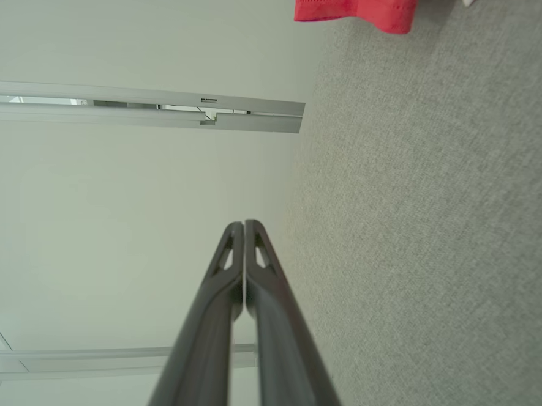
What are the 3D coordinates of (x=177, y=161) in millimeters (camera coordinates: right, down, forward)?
(-236, -105, 744)

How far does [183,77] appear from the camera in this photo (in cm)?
63.7

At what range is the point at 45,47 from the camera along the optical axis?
54.8 centimetres

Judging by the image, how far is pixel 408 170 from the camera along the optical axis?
0.20 m

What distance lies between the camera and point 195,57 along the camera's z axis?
2.029ft

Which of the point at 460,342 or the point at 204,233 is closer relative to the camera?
the point at 460,342

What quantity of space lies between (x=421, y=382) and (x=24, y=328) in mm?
1311

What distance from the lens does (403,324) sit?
0.20 m

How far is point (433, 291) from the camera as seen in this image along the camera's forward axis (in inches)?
6.94

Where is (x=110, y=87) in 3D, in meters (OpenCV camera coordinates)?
(-0.347, -0.252, 0.616)

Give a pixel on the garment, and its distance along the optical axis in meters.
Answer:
(356, 8), 0.214 meters

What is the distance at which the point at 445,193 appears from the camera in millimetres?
171

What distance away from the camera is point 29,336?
3.308 feet

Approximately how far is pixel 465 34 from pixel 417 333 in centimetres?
16.4

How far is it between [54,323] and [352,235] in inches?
47.01

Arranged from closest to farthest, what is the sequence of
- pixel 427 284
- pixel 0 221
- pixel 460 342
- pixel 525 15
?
pixel 525 15, pixel 460 342, pixel 427 284, pixel 0 221

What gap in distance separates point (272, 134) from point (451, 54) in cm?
59.7

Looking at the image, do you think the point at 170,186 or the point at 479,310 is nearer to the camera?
the point at 479,310
